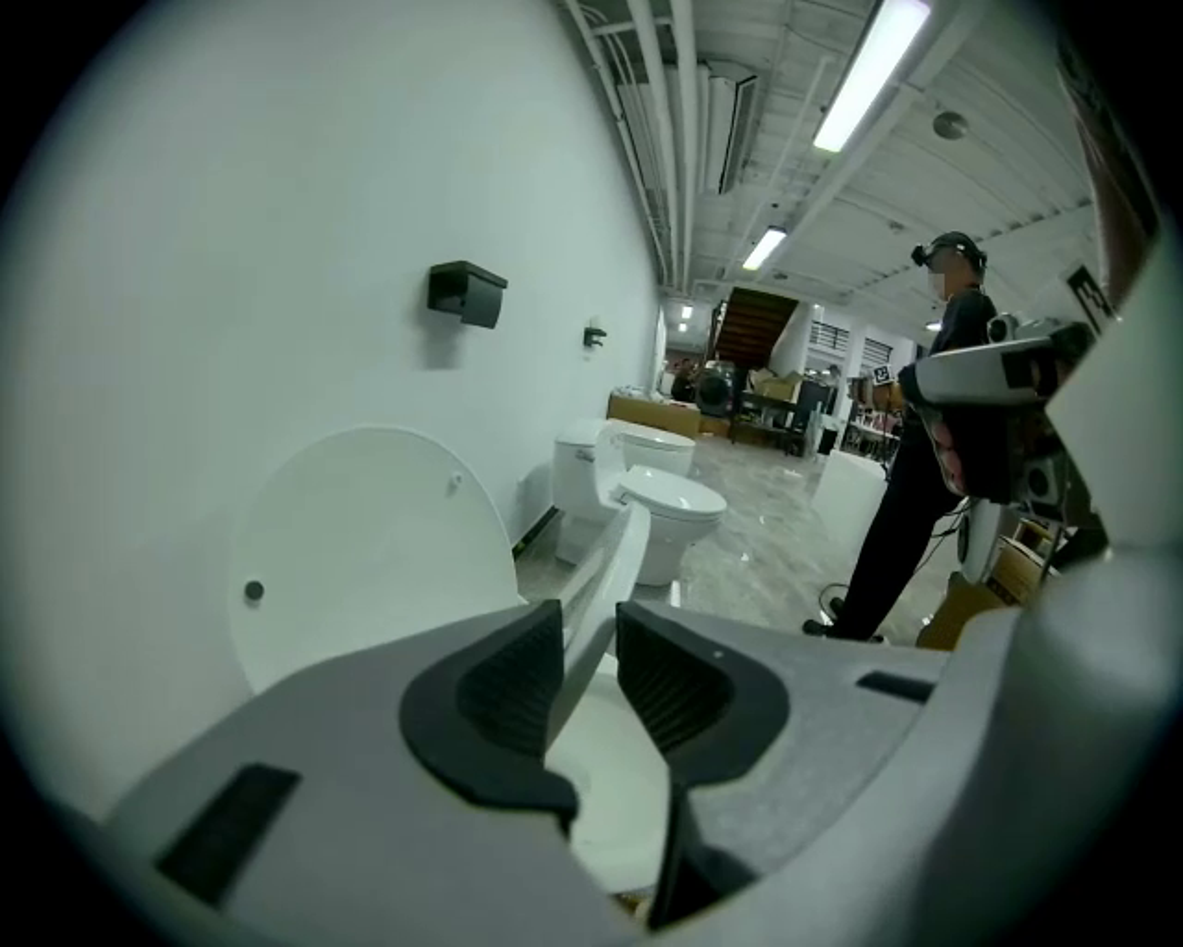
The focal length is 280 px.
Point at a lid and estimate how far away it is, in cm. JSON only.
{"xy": [675, 498], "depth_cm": 105.6}
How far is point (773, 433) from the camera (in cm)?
379.3
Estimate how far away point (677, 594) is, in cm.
121.6
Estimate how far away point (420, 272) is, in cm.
45.4
